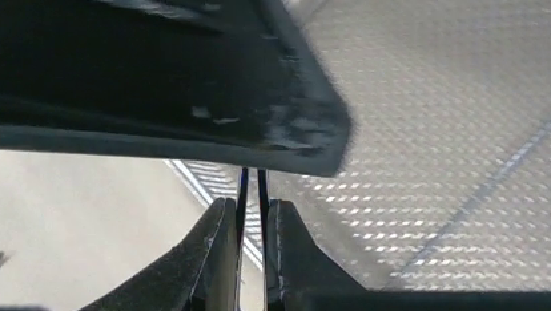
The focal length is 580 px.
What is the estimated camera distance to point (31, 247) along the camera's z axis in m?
0.386

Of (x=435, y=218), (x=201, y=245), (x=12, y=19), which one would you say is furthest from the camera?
(x=435, y=218)

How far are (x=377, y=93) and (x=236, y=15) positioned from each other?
25.4 centimetres

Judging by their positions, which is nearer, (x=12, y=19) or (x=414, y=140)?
(x=12, y=19)

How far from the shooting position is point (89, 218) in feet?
1.239

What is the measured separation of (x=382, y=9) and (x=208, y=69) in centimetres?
27.2

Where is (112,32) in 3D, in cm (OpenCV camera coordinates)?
(-2.6, -2.0, 9.3)

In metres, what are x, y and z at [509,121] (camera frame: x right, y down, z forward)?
(0.132, -0.019, 0.324)

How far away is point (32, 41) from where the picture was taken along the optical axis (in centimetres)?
8.8

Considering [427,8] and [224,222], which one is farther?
[427,8]

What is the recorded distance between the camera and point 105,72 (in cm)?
9.4

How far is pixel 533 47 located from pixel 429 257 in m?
0.134

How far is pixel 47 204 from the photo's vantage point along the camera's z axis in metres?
0.387

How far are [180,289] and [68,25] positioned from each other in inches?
1.74

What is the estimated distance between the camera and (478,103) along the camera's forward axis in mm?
330

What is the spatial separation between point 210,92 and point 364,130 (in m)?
0.250

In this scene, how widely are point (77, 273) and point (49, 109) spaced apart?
309mm

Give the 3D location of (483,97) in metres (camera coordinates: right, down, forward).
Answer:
(0.119, -0.033, 0.329)

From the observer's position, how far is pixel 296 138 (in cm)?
11.1

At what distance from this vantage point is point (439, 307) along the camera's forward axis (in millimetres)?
34

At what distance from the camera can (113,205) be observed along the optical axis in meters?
0.375

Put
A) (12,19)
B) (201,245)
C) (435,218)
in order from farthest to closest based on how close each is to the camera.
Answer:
(435,218) > (201,245) > (12,19)

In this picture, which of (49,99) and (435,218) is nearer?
(49,99)
